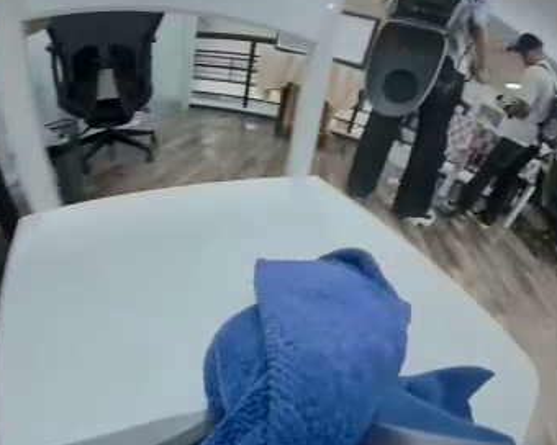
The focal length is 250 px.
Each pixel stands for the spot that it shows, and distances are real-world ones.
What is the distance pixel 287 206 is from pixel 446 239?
1.524 metres

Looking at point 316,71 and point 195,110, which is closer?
point 316,71

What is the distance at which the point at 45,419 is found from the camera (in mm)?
66

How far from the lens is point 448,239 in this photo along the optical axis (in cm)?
141.9

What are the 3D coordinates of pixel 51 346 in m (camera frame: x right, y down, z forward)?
(-0.137, 0.066, 0.100)

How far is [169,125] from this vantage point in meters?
2.234

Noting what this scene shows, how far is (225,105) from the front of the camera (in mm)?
3159

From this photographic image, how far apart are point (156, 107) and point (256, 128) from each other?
1.182 meters

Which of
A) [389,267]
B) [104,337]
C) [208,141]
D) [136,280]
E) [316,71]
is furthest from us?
[208,141]

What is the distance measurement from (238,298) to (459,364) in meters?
0.187

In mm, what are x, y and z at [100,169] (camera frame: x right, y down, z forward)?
(-1025, -362, 1280)

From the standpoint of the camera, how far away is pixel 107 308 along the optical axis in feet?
0.439

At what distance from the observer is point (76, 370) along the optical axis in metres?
0.094

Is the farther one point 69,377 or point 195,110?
point 195,110

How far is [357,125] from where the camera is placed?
3155 mm

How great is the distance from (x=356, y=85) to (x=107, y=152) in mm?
1946

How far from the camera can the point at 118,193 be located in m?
1.081
